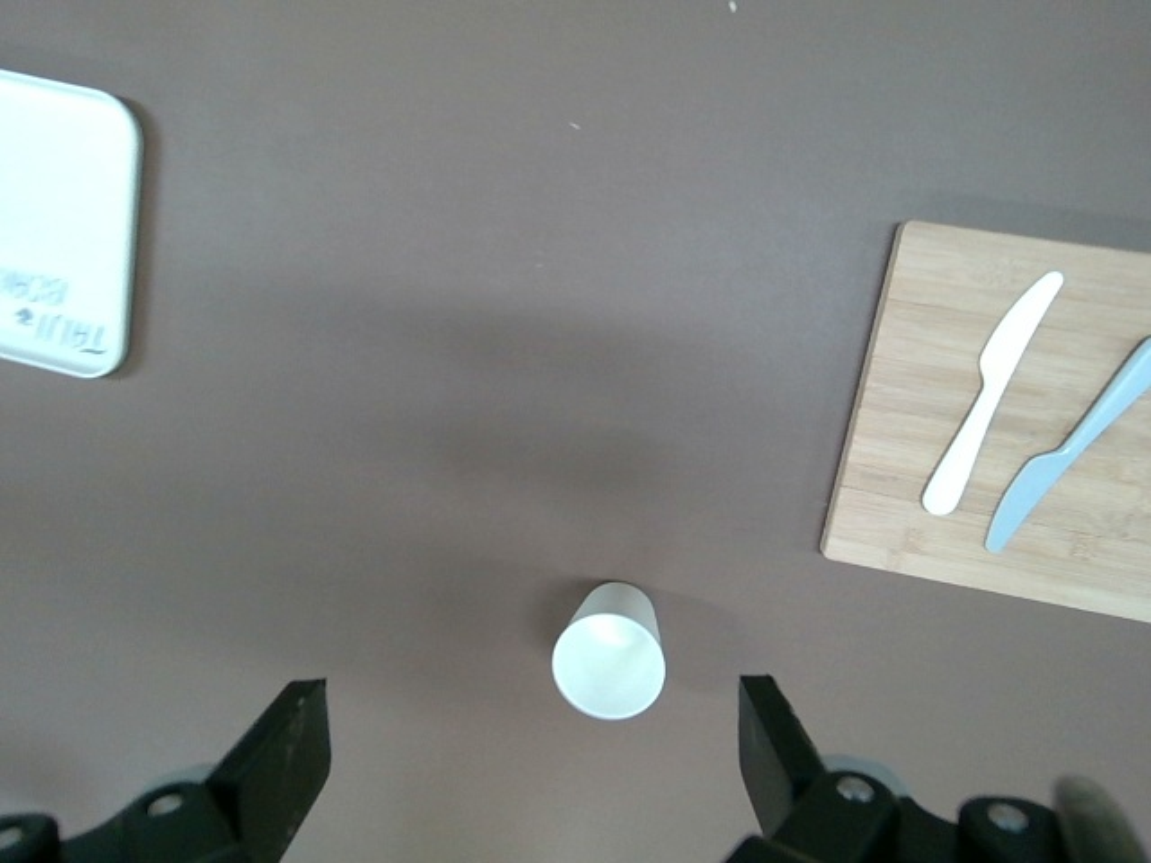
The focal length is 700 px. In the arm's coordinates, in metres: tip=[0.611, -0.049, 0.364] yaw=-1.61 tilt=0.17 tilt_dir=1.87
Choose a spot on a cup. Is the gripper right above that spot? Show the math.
Cup: pixel (608, 669)
Where the gripper would land: (638, 431)
Gap right in the picture ≈ -0.014 m
Gap up in the picture ≈ -0.151 m
Picture right, in the arm's axes = (cos(yaw), sin(yaw)) = (cos(-1.61), sin(-1.61)) = (-0.039, -0.999)
Picture up, in the arm's axes = (-sin(yaw), cos(yaw)) = (0.999, -0.039)
Move = gap right × picture right + gap up × picture up = -0.014 × (-0.039, -0.999) + (-0.151) × (0.999, -0.039) = (-0.150, 0.020) m
New position = tip + move = (0.611, -0.049) + (-0.150, 0.020) = (0.461, -0.029) m
Distance to move = √((-0.150)² + 0.020²) = 0.151 m
Lined up (within 0.02 m)? 0.151 ≥ 0.02, so no
